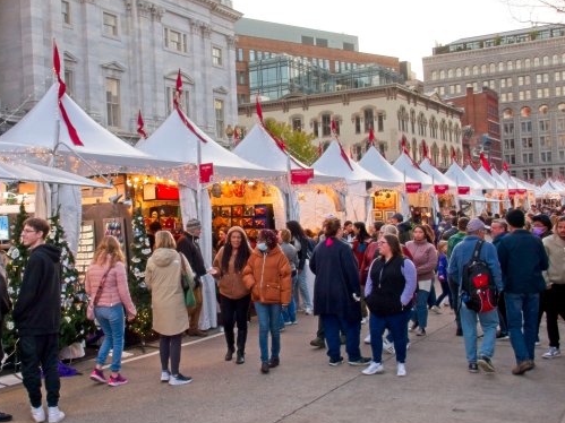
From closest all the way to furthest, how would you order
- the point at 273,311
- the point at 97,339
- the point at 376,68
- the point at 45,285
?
the point at 45,285 < the point at 273,311 < the point at 97,339 < the point at 376,68

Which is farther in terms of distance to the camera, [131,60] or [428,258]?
[131,60]

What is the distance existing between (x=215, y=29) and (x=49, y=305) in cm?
4649

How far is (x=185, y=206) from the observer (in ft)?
42.8

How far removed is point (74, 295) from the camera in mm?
9722

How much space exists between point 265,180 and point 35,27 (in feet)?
83.6

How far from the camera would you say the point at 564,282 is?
9.27 metres

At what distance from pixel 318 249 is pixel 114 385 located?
10.3 ft

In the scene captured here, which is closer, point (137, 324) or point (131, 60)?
point (137, 324)

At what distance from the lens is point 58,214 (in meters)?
10.1

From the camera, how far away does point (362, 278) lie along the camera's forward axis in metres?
11.3

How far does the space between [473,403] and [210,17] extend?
46.1 m

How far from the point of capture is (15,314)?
648cm

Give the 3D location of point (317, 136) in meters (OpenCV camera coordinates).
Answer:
(3.78, -8.21, 74.62)

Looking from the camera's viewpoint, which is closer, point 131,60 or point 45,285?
point 45,285

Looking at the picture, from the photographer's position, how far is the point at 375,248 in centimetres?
1037

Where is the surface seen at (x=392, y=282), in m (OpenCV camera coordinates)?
(1.33, 0.86, 8.39)

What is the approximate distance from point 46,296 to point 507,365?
5.86 metres

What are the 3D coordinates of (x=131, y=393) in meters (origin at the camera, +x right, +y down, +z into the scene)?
(-1.75, 2.11, 7.80)

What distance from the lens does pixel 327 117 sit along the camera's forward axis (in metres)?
74.4

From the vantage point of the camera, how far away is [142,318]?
10874 mm

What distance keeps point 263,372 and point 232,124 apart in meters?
44.2

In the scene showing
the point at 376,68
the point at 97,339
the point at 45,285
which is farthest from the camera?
the point at 376,68
